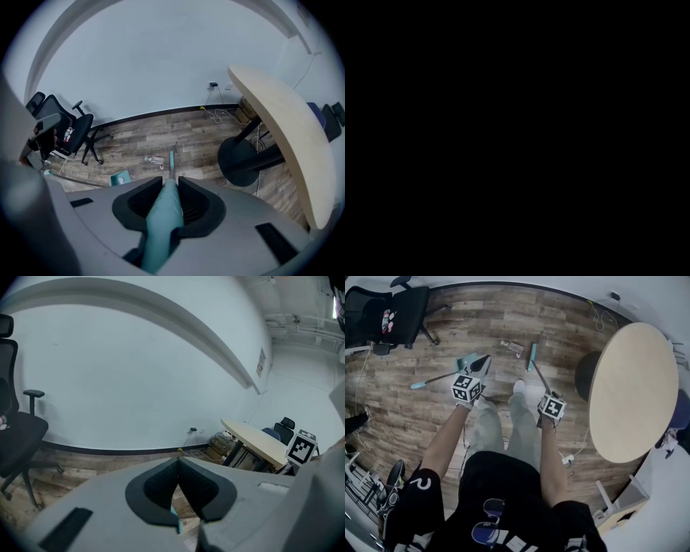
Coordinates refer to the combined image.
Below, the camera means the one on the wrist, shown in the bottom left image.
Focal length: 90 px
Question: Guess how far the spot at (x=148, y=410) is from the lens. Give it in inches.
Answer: ~33.9 inches

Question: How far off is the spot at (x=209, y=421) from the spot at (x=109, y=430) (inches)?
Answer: ~51.3 inches

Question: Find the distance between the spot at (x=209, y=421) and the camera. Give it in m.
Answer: ~1.348 meters

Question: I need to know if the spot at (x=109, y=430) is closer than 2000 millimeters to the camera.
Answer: yep

